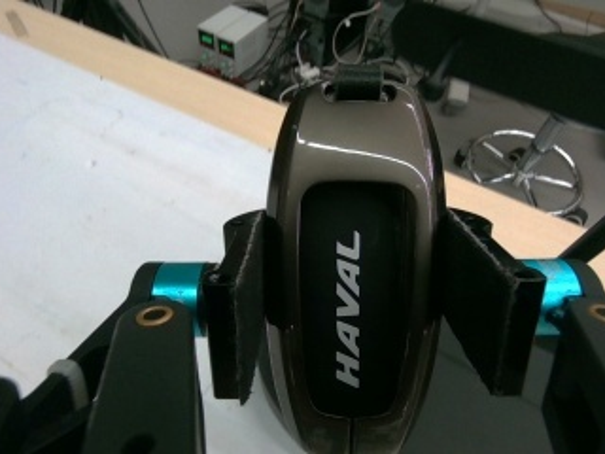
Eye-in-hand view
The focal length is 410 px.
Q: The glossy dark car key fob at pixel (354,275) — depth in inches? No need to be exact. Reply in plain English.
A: Estimated at 4 inches.
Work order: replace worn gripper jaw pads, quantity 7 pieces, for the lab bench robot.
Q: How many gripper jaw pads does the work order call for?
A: 7 pieces
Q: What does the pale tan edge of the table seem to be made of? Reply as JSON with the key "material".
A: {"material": "wood or a wood-look laminate"}
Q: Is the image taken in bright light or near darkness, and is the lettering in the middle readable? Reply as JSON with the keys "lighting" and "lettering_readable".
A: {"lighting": "bright", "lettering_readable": true}
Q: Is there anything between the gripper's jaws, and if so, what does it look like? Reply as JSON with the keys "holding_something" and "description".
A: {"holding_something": true, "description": "a glossy, rounded key fob with a black panel and HAVAL lettering"}
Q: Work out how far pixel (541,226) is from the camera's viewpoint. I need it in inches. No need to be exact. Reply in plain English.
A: Somewhere near 14 inches.
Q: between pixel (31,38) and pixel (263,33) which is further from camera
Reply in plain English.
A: Pixel (263,33), it's more distant.
